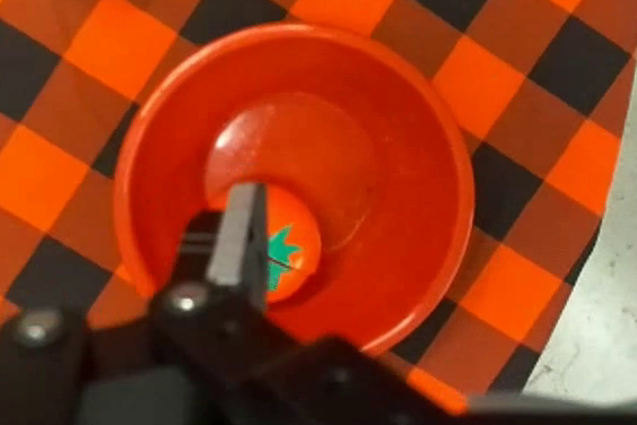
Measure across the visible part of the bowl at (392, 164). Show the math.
Actual span ≈ 16.1 cm
Edges: (127, 131), (472, 225)
Span in pixels = √((472 − 127)² + (225 − 131)²) = 358 px
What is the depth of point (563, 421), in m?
0.096
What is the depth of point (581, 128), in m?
0.437
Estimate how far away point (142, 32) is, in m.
0.415
